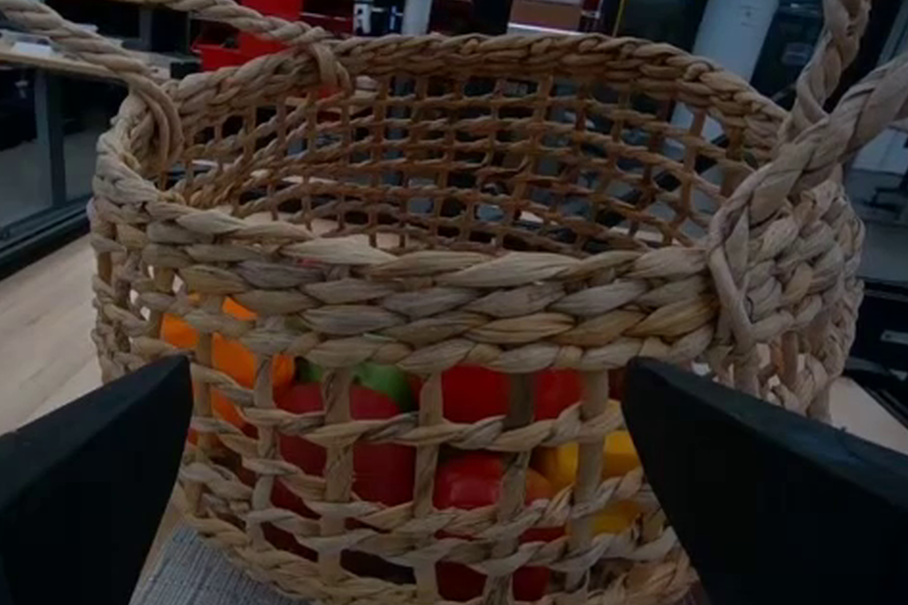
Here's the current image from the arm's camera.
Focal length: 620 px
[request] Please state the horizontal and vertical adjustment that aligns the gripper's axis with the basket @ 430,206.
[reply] Go 3.3 cm to the right and 3.7 cm down.
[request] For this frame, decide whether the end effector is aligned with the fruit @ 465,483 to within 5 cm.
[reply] no
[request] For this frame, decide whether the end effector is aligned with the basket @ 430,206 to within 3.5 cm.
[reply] no
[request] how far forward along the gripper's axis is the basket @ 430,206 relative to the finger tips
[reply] I'd say 29.9 cm.
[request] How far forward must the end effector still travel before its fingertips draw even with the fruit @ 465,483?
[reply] Around 4.9 cm to go.
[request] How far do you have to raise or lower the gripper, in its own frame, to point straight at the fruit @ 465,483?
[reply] The TCP, moving up or down in the gripper's frame to center on the fruit @ 465,483, needs to go 5.8 cm down.
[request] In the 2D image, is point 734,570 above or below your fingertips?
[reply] In the 2D image, point 734,570 is below the fingertips.
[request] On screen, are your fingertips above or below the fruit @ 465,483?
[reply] The fingertips appear above the fruit @ 465,483 in the photo.
